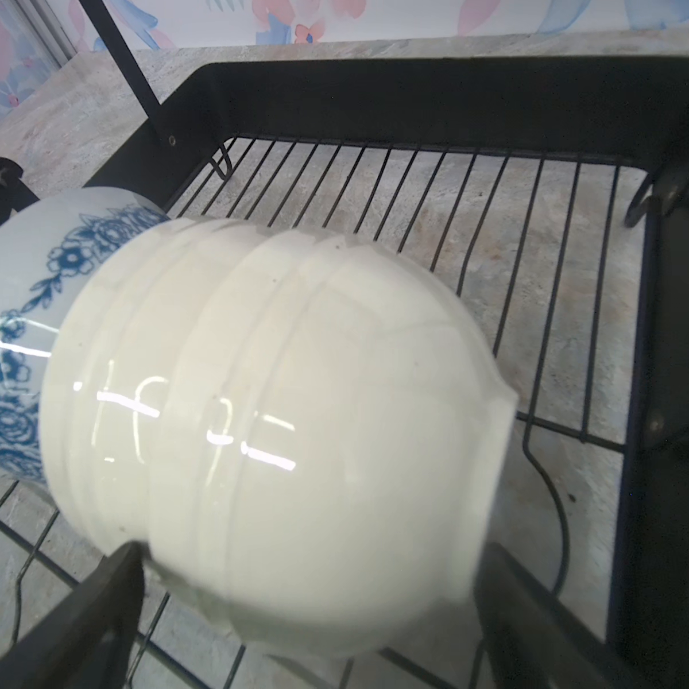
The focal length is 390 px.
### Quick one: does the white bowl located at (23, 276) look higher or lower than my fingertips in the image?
higher

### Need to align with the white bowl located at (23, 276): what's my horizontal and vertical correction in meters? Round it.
left by 0.08m; up by 0.05m

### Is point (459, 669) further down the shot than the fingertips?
yes

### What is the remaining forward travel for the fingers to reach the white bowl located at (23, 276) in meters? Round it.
0.05m

